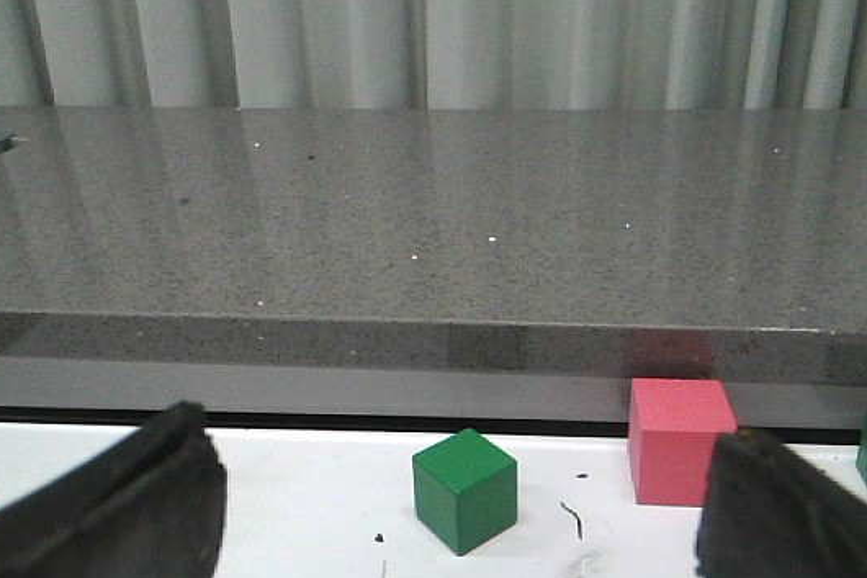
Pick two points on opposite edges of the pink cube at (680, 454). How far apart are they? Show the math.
Real size: about 8.1 cm
Edge pixels: (679, 505), (683, 381)
Apparent size = sqrt((683 - 679)^2 + (505 - 381)^2) = 124 px
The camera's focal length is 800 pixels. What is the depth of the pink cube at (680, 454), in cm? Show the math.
Depth = focal length * real size / apparent size = 800 * 8.1 / 124 = 52.3 cm
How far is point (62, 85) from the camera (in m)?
1.186
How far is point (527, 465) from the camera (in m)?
0.568
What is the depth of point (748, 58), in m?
1.105
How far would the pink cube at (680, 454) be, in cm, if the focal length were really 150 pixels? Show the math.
Depth = focal length * real size / apparent size = 150 * 8.1 / 124 = 9.8 cm
